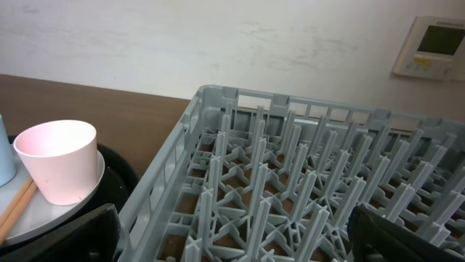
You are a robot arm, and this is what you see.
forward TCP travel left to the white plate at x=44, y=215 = 13.4 centimeters
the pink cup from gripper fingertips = 28.8 centimeters
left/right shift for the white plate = left: 21.8 centimeters
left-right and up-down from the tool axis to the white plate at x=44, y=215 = left: 21.8 centimeters, down: 13.2 centimeters
